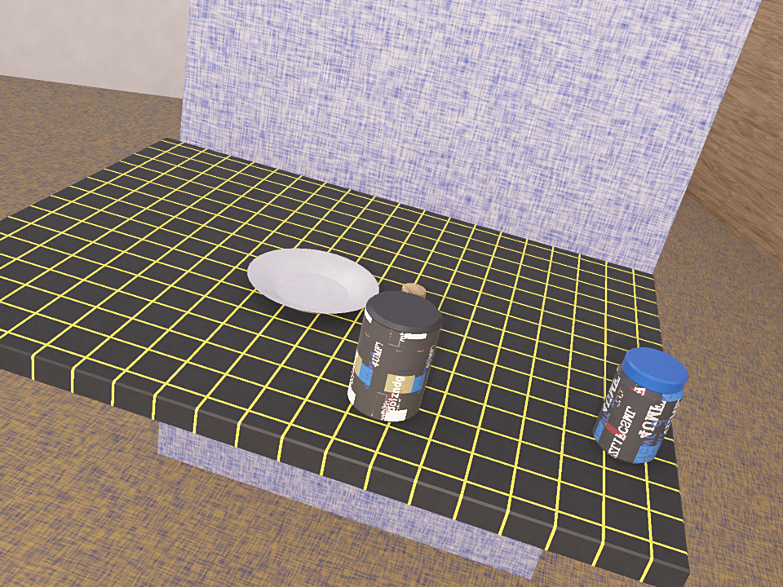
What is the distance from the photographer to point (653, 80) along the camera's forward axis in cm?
117.4

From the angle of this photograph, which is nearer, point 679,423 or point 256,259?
point 256,259

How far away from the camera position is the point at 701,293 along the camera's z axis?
10.274ft

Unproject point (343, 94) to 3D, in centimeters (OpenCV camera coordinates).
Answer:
(-7.8, -32.8, 129.9)

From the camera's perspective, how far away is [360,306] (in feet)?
3.00

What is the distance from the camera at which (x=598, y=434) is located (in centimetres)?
79.5

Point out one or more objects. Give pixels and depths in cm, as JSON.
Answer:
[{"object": "can", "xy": [394, 355], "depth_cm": 72.6}]

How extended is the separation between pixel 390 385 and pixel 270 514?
1.02 m

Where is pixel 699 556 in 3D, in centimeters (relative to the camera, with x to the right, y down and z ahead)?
(70.2, 60.0, 180.0)

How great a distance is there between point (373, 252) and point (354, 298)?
0.16 m

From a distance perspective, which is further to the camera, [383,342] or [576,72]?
[576,72]

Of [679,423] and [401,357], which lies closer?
[401,357]

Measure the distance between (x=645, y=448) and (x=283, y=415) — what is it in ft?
1.16

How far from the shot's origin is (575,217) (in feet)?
4.24

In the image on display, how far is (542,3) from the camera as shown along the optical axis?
116.7 cm

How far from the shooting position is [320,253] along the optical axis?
1.02m

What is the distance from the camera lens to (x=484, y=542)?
1626mm

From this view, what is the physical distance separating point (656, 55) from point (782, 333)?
84.56 inches
